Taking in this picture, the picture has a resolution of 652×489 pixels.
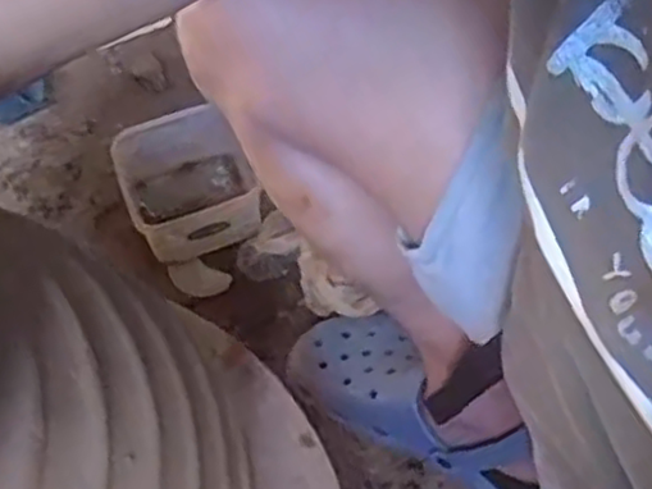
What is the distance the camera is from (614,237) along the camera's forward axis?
0.29 m

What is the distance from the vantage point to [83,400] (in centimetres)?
25.0

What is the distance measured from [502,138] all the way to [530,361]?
0.13m

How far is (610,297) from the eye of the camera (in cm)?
29.7

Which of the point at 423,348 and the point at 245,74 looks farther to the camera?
the point at 423,348

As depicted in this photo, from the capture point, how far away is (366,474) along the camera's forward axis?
76.5 centimetres

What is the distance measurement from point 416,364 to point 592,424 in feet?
1.25

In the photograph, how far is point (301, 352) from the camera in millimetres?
782

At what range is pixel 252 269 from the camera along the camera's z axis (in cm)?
85.1

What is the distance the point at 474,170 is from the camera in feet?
1.55

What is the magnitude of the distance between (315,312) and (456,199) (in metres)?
0.39

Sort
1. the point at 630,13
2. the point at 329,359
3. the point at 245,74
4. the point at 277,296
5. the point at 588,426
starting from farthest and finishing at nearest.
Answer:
the point at 277,296, the point at 329,359, the point at 245,74, the point at 588,426, the point at 630,13

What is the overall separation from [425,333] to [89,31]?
33.4 cm

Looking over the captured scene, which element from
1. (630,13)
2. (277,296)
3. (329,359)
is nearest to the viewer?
(630,13)

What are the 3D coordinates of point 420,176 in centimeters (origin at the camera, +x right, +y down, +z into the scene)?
(5.7, -4.1, 49.5)

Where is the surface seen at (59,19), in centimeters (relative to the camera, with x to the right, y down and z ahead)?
(-11.7, -9.9, 36.0)

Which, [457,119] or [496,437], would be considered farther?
[496,437]

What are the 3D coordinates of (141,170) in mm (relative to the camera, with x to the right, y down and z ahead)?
(-201, -80, 893)

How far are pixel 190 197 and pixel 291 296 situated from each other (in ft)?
0.57

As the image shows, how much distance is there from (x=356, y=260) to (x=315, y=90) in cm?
13.8

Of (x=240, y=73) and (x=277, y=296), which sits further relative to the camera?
(x=277, y=296)

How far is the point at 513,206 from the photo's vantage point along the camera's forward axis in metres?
0.48

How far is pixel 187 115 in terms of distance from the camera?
87.7 cm
